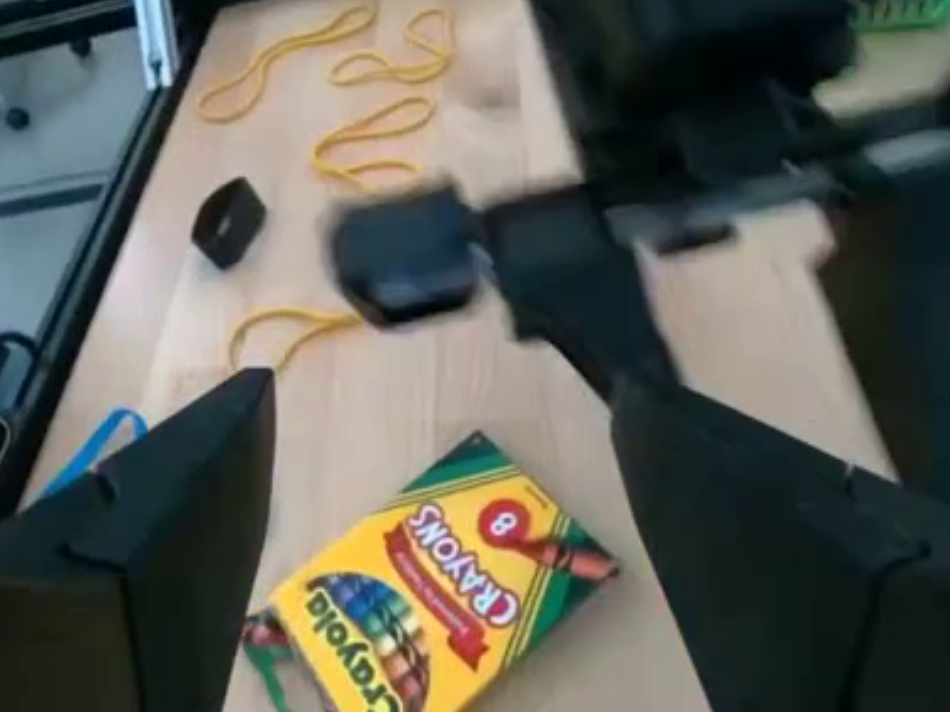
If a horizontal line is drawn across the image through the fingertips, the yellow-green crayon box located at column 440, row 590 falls below it.
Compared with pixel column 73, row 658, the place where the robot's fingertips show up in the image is higher.
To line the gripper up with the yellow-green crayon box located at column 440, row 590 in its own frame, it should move 0.4 inches right and 5.5 inches down.
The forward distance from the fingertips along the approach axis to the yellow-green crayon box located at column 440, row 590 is 4.5 inches.
